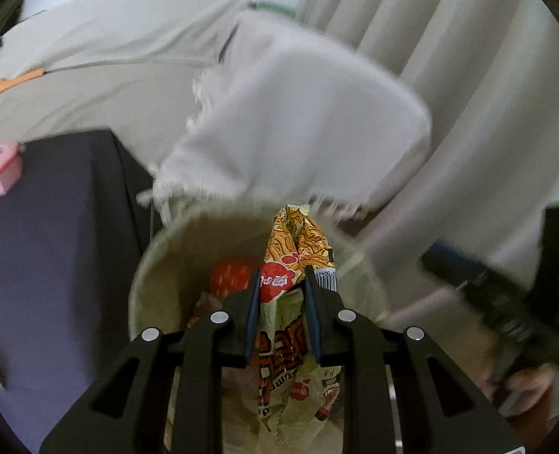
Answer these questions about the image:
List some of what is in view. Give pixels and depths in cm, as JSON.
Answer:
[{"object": "pale bag", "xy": [147, 280], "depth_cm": 13.3}]

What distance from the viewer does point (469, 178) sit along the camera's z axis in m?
0.24

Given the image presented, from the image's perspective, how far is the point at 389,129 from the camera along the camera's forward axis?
0.27m

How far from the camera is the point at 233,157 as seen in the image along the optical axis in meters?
0.25

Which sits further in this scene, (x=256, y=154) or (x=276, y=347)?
(x=256, y=154)

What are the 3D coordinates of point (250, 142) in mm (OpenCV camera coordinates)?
(-33, -93, 236)

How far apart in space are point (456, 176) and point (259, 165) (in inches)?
11.28

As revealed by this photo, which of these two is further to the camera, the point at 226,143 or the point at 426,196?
the point at 426,196

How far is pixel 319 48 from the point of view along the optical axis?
0.591 feet

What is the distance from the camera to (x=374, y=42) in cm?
33.5

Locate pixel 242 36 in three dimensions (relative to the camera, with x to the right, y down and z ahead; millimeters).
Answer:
(-76, -386, 333)

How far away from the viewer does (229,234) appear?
0.21m

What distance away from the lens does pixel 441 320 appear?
276 millimetres

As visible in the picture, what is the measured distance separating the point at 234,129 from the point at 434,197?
0.31 meters

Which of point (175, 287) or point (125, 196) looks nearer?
point (175, 287)

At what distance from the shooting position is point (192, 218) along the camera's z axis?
0.563 ft

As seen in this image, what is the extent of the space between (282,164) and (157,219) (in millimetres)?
171

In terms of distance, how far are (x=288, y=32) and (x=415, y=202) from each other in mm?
317
